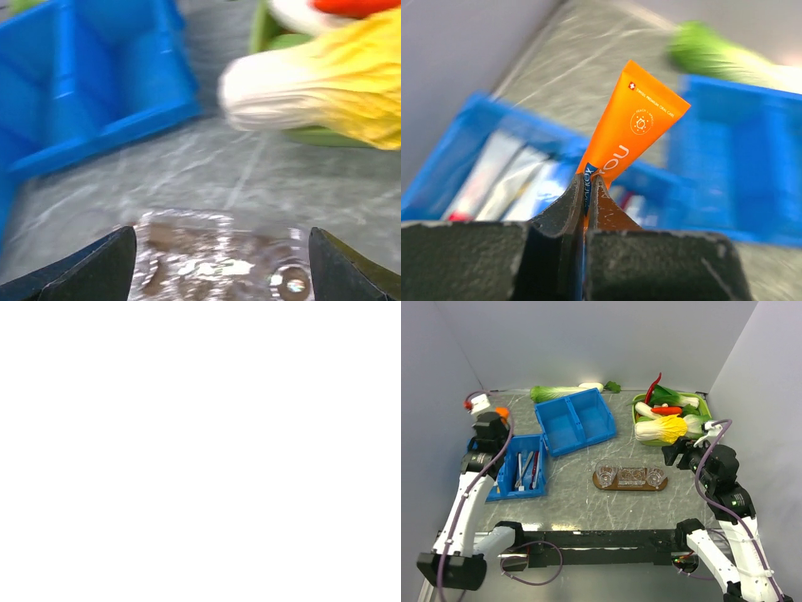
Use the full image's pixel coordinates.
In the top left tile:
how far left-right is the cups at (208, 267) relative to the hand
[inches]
left 1.0 in
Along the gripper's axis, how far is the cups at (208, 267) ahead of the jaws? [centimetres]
approx. 12.3 cm
